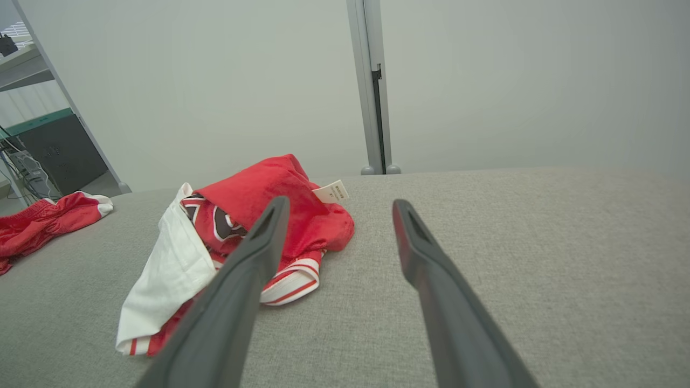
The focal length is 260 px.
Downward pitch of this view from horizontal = 30 degrees
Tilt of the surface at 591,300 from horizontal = 0 degrees
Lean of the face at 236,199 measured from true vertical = 48 degrees
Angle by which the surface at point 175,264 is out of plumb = 52 degrees
